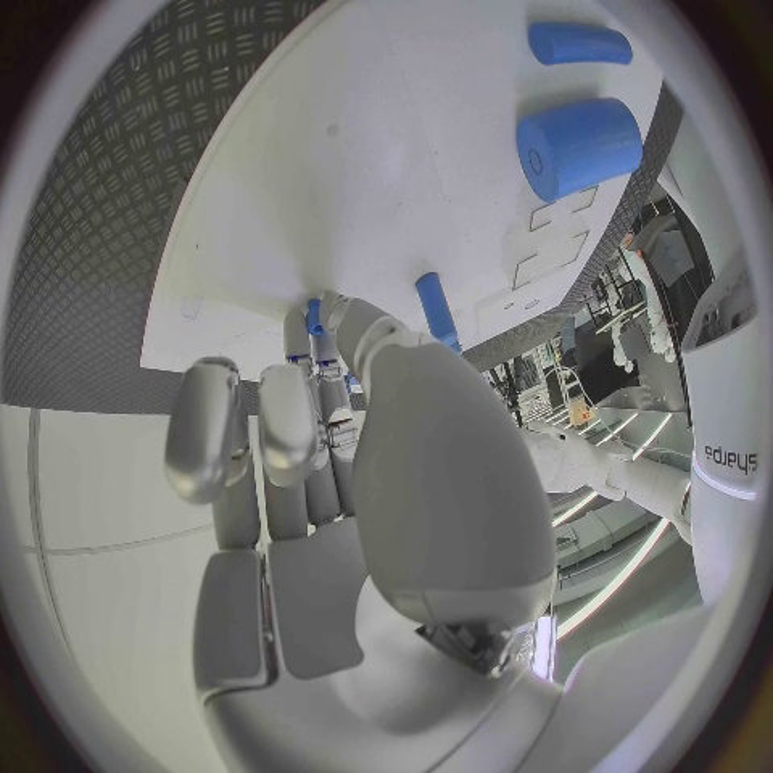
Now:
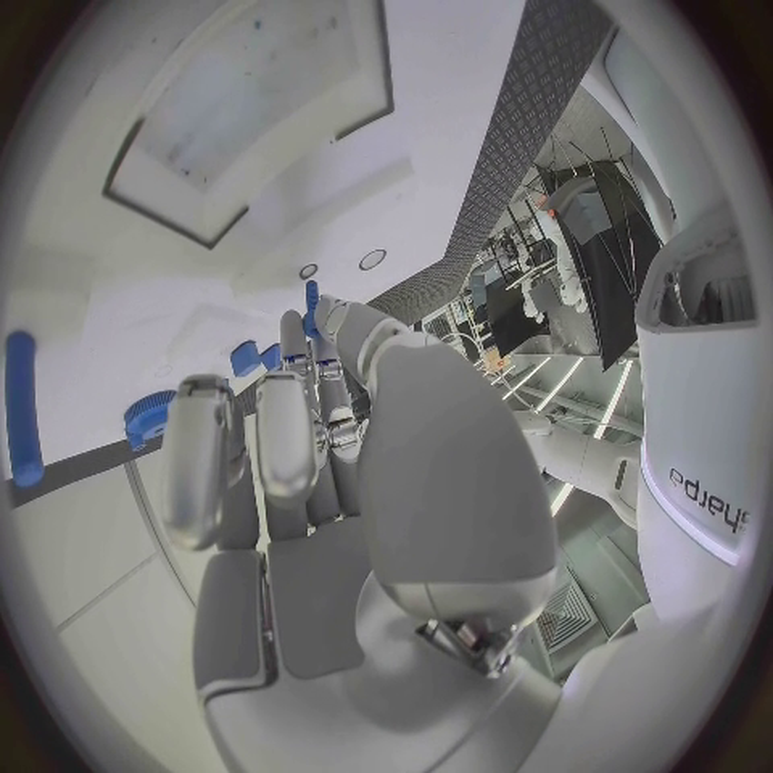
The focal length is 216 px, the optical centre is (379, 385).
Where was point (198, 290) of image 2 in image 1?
[467, 279]
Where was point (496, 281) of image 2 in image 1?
[586, 324]
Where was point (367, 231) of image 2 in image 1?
[544, 271]
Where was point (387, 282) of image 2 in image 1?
[530, 308]
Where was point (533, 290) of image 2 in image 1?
[623, 336]
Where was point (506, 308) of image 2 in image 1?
[595, 354]
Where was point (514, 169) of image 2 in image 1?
[616, 236]
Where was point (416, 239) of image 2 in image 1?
[558, 279]
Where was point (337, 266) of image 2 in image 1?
[521, 289]
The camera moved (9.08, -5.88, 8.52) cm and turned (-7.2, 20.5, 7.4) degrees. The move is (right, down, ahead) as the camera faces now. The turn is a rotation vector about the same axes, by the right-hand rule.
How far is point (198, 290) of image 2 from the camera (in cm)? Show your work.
Match in image 1: (467, 279)
Lens distortion: too large to triangulate
Estimated depth ≈ 8.0 cm
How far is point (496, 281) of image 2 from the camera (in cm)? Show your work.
Match in image 1: (586, 324)
Lens distortion: too large to triangulate
Estimated depth ≈ 199.7 cm
